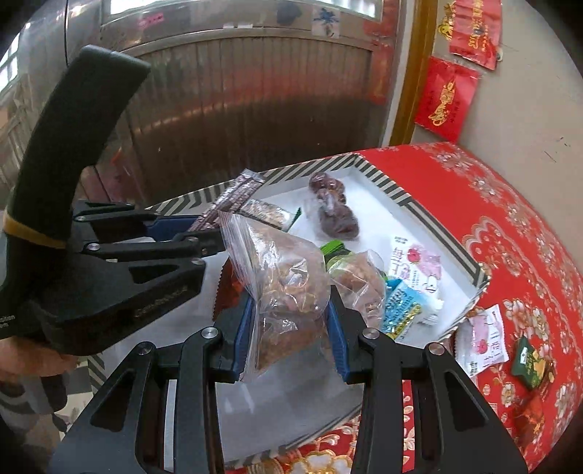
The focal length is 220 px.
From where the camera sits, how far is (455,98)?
1.397 ft

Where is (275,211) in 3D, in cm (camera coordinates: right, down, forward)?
(-1.3, -2.5, 20.8)

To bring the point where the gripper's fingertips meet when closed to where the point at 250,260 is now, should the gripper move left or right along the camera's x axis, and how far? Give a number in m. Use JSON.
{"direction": "left", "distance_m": 0.020}

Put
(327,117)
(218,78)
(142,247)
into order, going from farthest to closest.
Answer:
(327,117) > (218,78) > (142,247)

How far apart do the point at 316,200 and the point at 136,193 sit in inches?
16.76

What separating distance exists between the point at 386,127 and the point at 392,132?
0.03m

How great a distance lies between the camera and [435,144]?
44.0 centimetres

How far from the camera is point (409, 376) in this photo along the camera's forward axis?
0.204ft

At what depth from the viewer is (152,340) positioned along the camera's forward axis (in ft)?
0.46

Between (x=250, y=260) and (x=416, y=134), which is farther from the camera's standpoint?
(x=416, y=134)

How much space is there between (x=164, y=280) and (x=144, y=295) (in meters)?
0.01

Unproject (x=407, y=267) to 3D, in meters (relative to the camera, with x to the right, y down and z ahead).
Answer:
(0.102, 0.025, 0.174)

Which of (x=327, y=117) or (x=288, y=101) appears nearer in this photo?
(x=288, y=101)

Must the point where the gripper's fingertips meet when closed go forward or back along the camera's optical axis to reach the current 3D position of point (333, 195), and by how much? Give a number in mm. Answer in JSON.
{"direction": "forward", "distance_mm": 72}

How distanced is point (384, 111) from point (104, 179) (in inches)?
31.39

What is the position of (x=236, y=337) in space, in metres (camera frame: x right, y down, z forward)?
(-0.020, 0.037, 0.077)

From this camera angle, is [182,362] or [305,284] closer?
[182,362]

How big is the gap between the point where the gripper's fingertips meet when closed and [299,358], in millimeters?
50

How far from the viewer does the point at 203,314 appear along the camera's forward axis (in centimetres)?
16.0

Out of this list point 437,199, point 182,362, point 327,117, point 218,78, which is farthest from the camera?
point 327,117

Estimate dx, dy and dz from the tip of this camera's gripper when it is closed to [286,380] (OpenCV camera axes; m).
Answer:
(-0.003, 0.060, 0.002)

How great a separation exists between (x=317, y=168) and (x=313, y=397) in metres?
0.23

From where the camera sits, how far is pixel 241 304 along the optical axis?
96 millimetres

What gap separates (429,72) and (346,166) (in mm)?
597

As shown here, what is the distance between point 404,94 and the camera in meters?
0.52

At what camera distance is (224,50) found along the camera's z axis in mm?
301

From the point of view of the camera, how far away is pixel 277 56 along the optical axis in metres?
0.36
